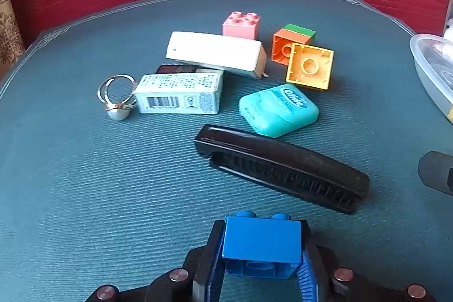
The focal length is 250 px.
Q: When a scanner sweeps this picture from top to bottom, does it reach the pink brick at pixel (242,26) later than the black comb?
A: No
Q: Which half of the picture (right or left) would you mask so that the black comb stays visible?
A: Left
Q: Under the convention that brightness falls off with distance from the lens in a depth image, which object shows up more dimly, the pink brick at pixel (242,26) or the black comb?
A: The pink brick
